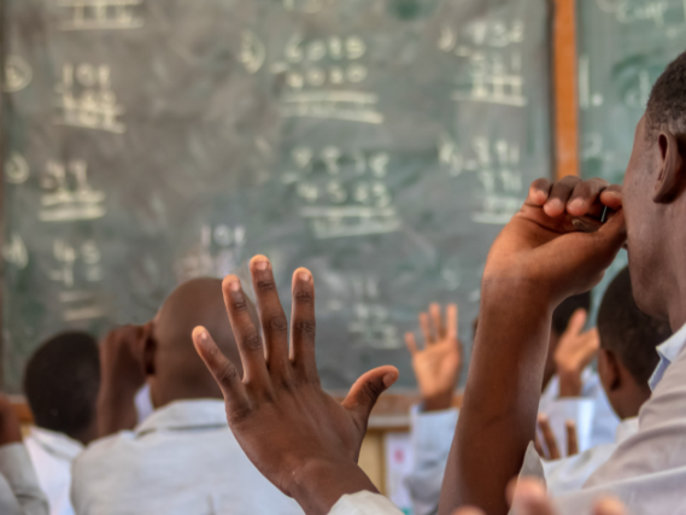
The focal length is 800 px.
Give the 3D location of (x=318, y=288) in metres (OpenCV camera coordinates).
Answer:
(-0.09, 0.12, 3.04)

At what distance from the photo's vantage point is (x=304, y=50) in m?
3.10

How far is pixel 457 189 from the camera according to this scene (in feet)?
10.1

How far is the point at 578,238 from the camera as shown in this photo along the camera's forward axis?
113cm

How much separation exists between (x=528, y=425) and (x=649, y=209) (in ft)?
1.04

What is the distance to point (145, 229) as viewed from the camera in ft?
10.1

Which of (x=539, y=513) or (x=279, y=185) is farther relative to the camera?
(x=279, y=185)

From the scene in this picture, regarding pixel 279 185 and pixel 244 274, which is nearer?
pixel 244 274

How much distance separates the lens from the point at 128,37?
3.13 metres

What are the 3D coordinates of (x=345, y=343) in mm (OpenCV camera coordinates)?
(8, 326, 3044)

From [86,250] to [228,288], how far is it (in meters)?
2.42

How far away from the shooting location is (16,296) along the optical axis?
3.07 m

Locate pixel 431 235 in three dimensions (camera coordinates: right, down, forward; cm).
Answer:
(34, -8, 307)

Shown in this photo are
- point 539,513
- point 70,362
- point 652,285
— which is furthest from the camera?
point 70,362

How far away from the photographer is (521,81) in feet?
10.1

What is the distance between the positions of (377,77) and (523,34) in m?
0.58

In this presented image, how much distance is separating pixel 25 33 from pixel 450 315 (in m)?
2.08

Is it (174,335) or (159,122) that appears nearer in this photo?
(174,335)

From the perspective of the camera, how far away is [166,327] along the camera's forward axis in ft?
5.50

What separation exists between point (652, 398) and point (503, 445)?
0.32m

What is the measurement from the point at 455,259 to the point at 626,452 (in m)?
2.35

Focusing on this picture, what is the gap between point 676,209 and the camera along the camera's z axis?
880mm

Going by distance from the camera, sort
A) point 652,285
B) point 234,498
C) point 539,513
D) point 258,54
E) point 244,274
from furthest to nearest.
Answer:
point 258,54, point 234,498, point 244,274, point 652,285, point 539,513
